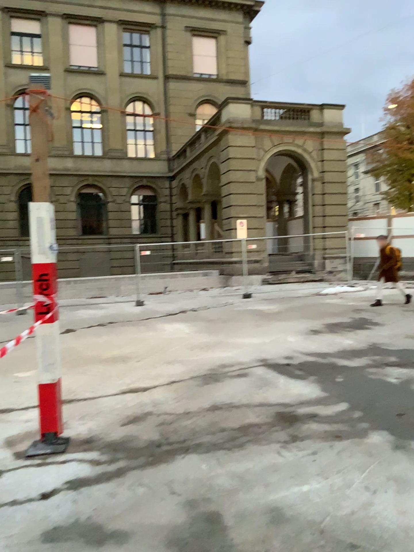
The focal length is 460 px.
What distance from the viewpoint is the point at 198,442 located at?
3627 mm

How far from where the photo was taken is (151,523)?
8.36 ft

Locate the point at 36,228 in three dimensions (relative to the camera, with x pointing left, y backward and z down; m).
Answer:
(1.39, -3.76, -0.34)

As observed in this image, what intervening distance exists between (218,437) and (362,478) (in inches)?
47.2

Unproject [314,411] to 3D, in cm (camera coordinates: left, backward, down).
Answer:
(-97, -411, 127)

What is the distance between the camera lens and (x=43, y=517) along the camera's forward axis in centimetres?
268

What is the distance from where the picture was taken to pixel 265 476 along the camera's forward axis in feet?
9.82

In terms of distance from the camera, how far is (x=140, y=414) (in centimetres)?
437

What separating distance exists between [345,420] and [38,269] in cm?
286

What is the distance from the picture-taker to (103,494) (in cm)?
291

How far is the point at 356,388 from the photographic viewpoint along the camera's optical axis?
4641mm

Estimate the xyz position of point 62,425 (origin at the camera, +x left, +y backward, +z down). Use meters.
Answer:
(1.31, -4.19, 1.42)

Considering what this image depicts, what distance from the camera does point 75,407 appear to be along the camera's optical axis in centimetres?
464

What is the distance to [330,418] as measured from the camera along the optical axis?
393 centimetres
